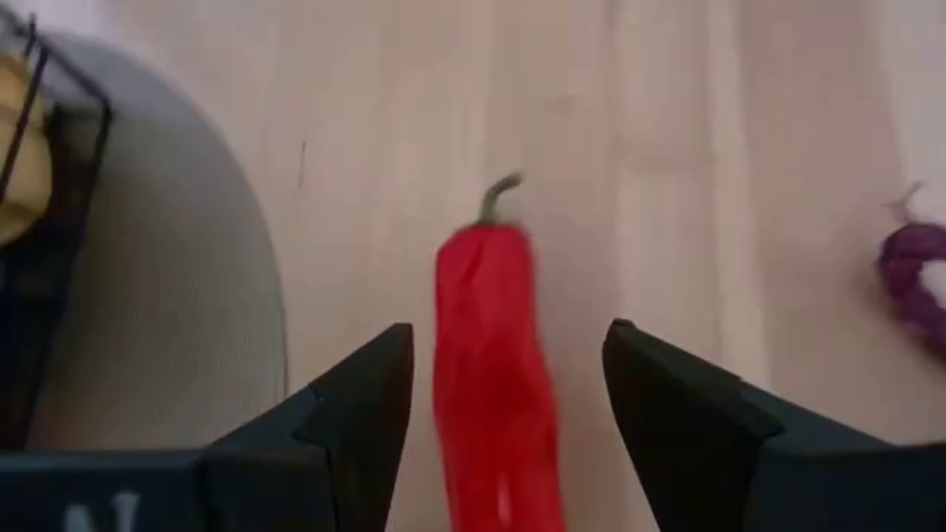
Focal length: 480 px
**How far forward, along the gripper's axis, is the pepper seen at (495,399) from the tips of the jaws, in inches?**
0.3

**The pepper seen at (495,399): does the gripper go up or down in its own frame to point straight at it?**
down

